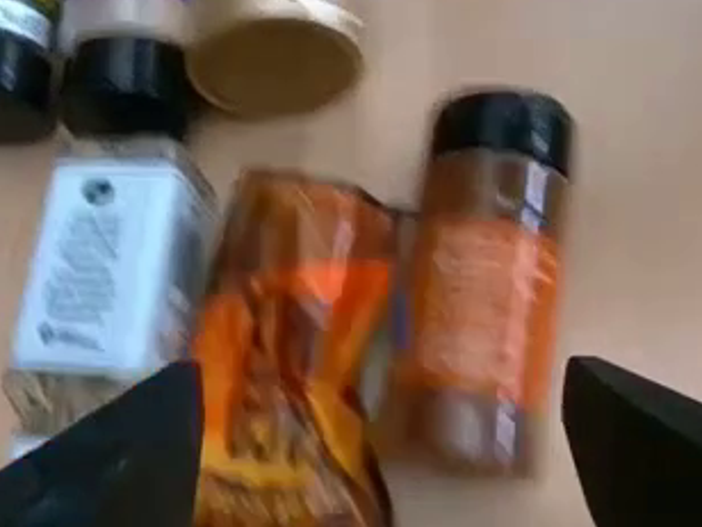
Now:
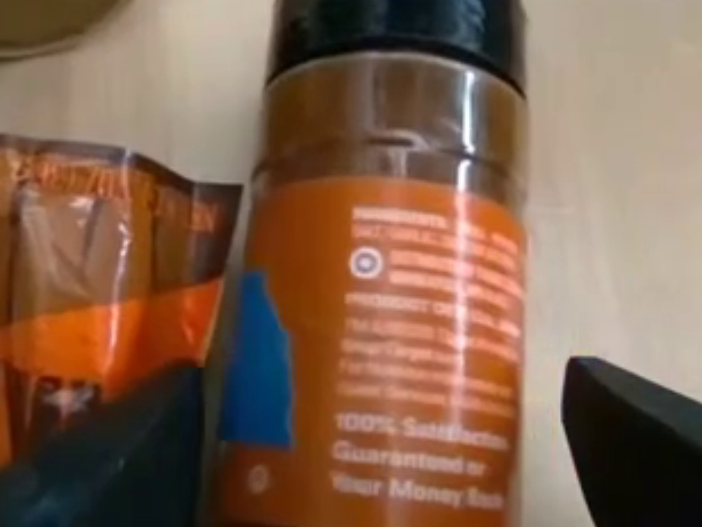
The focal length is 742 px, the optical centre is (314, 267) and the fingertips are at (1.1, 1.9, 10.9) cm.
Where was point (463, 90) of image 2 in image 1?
[535, 175]
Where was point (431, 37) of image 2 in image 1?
[522, 146]
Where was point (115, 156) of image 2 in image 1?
[348, 189]
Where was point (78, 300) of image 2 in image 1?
[323, 261]
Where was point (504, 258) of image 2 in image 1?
[547, 266]
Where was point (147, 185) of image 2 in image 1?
[361, 205]
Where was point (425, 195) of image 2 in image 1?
[506, 229]
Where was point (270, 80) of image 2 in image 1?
[429, 152]
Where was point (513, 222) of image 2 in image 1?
[555, 246]
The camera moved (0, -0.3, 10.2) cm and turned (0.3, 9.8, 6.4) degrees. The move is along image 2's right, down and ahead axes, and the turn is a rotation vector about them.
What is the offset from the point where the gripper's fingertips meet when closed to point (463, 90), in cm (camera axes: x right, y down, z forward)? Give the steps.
Same point in image 1: (535, 175)
Lens distortion: small
Without the rotation = (535, 175) rotated by (-0.3, -9.8, -6.4) degrees = (392, 166)
Shift in y = 166 - 90 = 76 px
Pixels from centre = 166 - 267 = -101 px
Depth = (focal length × move down - pixels from centre × move ahead) / shift = (742 × (-0.3) - (-101) × 10.2) / 76 = (-222.6 - (-1030.2)) / 76 = 807.6 / 76 = 10.6 cm
Right of the camera = (x - centre x) × depth / focal length = (463 - 314) × 10.6 / 742 = 2.1 cm
Down from the camera = (y - centre y) × depth / focal length = (90 - 267) × 10.6 / 742 = -2.5 cm
Offset = (right, down, depth) - fingertips = (2.1, -2.5, 10.6) - (1.1, 1.9, 10.9) = (1.0, -4.4, -0.3) cm
Is that point where the fingertips would close? no
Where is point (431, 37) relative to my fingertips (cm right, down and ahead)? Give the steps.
Same point in image 1: (522, 146)
Lens distortion: small
Without the rotation = (522, 146) rotated by (-0.3, -9.8, -6.4) degrees = (376, 139)
Shift in y = 139 - 37 = 102 px
Pixels from centre = 139 - 267 = -128 px
Depth = (focal length × move down - pixels from centre × move ahead) / shift = (742 × (-0.3) - (-128) × 10.2) / 102 = (-222.6 - (-1305.6)) / 102 = 1083 / 102 = 10.6 cm
Right of the camera = (x - centre x) × depth / focal length = (431 - 314) × 10.6 / 742 = 1.7 cm
Down from the camera = (y - centre y) × depth / focal length = (37 - 267) × 10.6 / 742 = -3.3 cm
Offset = (right, down, depth) - fingertips = (1.7, -3.3, 10.6) - (1.1, 1.9, 10.9) = (0.6, -5.2, -0.3) cm
Is that point where the fingertips would close? no
